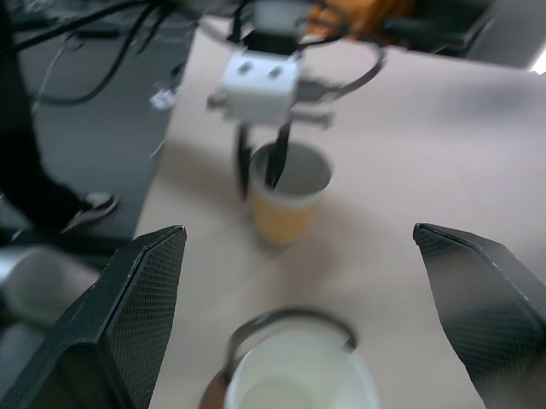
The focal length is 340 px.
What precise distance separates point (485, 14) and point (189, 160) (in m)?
0.957

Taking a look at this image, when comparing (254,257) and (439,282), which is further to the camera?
(254,257)

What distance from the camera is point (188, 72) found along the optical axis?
0.502 meters

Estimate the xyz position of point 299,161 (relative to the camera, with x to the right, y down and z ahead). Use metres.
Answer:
(0.027, -0.039, 0.306)

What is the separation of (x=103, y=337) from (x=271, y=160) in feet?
0.817

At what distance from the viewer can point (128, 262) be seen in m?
0.071

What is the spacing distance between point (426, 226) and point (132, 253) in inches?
3.07

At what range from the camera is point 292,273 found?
0.317m

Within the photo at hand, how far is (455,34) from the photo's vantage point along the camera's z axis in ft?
2.962

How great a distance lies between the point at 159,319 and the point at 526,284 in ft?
0.253

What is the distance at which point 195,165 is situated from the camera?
0.383m

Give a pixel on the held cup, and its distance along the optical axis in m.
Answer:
(287, 199), 0.275 m

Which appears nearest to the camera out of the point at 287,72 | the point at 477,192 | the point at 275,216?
the point at 287,72

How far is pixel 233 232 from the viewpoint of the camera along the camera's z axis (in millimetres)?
334

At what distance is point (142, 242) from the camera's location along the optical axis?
8.1 cm

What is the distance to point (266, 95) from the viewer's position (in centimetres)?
20.4

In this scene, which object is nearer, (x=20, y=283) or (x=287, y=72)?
(x=287, y=72)

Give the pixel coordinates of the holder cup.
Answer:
(299, 380)

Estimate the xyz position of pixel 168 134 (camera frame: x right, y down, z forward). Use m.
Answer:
(-0.122, -0.086, 0.411)
